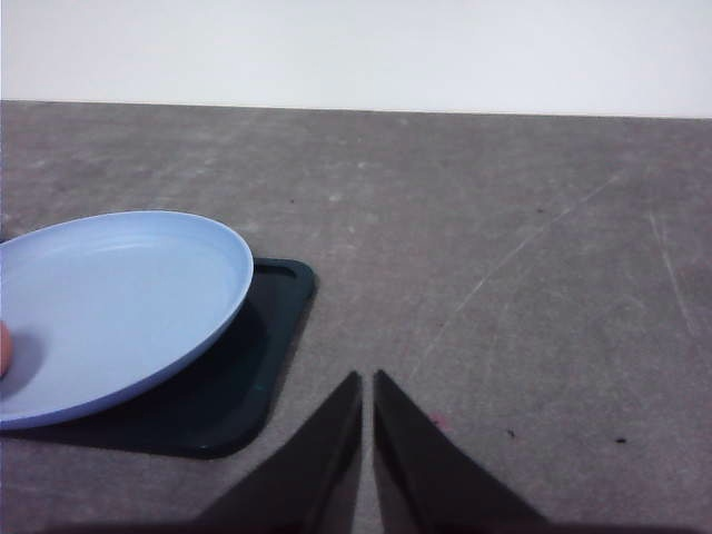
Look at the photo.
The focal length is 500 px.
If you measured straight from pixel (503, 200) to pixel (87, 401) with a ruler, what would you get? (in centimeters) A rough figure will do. 37 cm
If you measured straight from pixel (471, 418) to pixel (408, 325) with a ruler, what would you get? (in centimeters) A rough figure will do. 8 cm
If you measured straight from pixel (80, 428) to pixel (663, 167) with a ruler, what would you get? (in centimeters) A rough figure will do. 57 cm
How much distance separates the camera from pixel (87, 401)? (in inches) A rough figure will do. 9 in
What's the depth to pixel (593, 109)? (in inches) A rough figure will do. 26 in
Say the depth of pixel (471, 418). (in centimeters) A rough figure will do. 26 cm
